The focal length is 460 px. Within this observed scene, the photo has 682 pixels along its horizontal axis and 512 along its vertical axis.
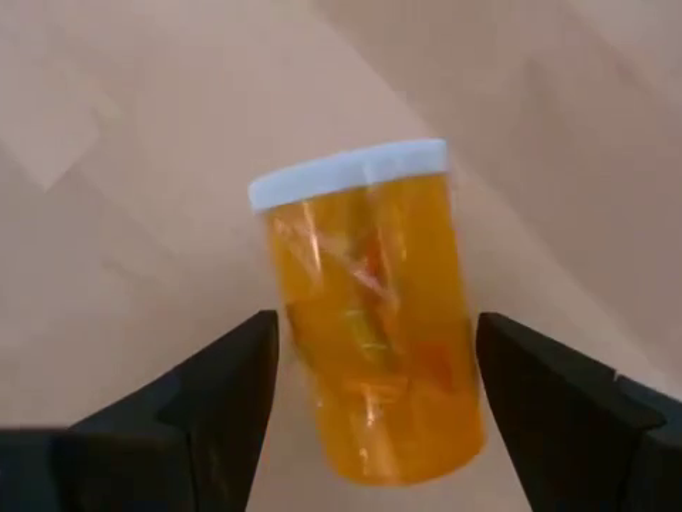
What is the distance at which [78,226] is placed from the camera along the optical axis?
0.126 metres

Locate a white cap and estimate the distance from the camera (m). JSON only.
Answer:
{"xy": [345, 169], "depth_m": 0.089}

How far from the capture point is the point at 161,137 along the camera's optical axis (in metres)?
0.124

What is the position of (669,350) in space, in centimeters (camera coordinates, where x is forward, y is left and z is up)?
(11.7, -8.5, -2.4)

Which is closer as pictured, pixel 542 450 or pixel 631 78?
pixel 542 450

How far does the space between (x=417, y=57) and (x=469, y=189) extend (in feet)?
0.122

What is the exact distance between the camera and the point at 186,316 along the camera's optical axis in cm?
12.5

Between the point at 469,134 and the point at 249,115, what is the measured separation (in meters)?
0.058

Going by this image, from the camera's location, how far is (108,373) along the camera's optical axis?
0.126 meters

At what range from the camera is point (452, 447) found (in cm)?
9.4

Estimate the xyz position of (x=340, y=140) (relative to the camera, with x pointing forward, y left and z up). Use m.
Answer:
(0.121, 0.000, 0.031)

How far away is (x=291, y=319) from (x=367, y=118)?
57 millimetres

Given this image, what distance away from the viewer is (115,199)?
0.125m

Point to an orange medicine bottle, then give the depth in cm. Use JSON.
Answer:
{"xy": [372, 313], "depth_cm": 9.0}

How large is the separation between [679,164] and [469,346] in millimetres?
75

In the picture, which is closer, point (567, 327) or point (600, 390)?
point (600, 390)

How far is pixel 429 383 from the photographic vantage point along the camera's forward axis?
92 millimetres

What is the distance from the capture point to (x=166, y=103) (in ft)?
0.407

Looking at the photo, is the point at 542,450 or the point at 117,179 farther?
the point at 117,179
